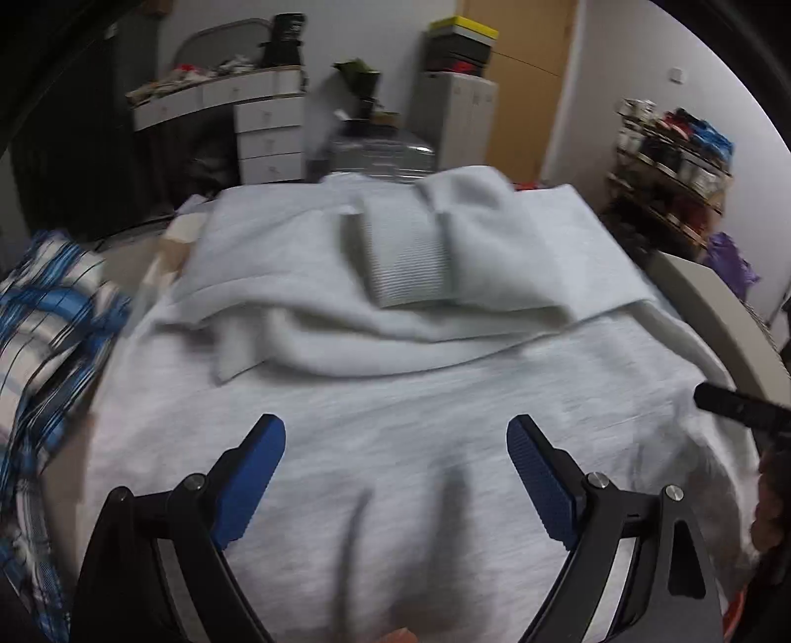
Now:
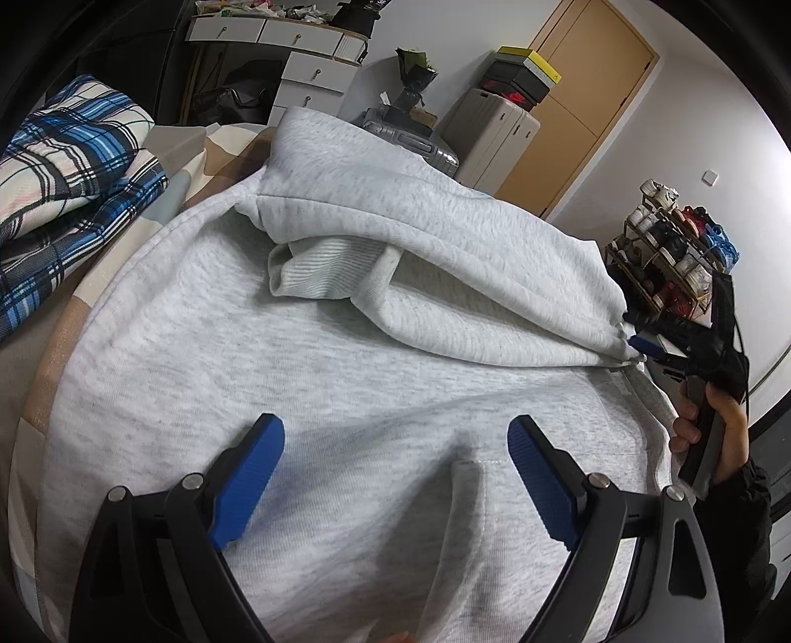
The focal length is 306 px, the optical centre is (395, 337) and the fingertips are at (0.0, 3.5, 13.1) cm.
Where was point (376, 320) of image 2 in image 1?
[301, 367]
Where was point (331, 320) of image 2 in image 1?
[271, 376]
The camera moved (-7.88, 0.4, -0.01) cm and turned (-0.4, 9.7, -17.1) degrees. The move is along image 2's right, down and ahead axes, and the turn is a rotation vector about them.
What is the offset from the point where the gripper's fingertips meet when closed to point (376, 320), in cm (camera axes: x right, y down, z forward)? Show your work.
In image 1: (301, 367)
Lens distortion: small
Without the rotation = (301, 367) rotated by (0.4, -9.7, 17.1) degrees = (237, 328)
Disparity in x = 237 - 376 = -139 px
Pixels from centre = 237 - 395 = -158 px
Depth = (focal length × move right - pixels from centre × move ahead) / disparity = (306 × (-7.88) - (-158) × (-0.01)) / (-139) = (-2411.28 - 1.58) / (-139) = -2412.86 / (-139) = 17.4 cm
Right of the camera = (x - centre x) × depth / focal length = (376 - 395) × 17.4 / 306 = -1.1 cm
Down from the camera = (y - centre y) × depth / focal length = (320 - 337) × 17.4 / 306 = -1.0 cm
From the fingertips = (right, down, depth) - fingertips = (-1.1, -1.0, 17.4) - (0.0, 3.5, 13.1) = (-1.1, -4.5, 4.3) cm
Would closing now pinch that exact spot? no
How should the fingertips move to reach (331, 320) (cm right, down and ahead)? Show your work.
In image 1: (271, 376)
Lens distortion: small
Without the rotation = (271, 376) rotated by (0.4, -9.7, 17.1) degrees = (200, 328)
Disparity in x = 200 - 331 = -131 px
Pixels from centre = 200 - 395 = -195 px
Depth = (focal length × move right - pixels from centre × move ahead) / disparity = (306 × (-7.88) - (-195) × (-0.01)) / (-131) = (-2411.28 - 1.95) / (-131) = -2413.23 / (-131) = 18.4 cm
Right of the camera = (x - centre x) × depth / focal length = (331 - 395) × 18.4 / 306 = -3.8 cm
Down from the camera = (y - centre y) × depth / focal length = (320 - 337) × 18.4 / 306 = -1.0 cm
From the fingertips = (right, down, depth) - fingertips = (-3.8, -1.0, 18.4) - (0.0, 3.5, 13.1) = (-3.8, -4.5, 5.3) cm
Would closing now pinch that exact spot? no
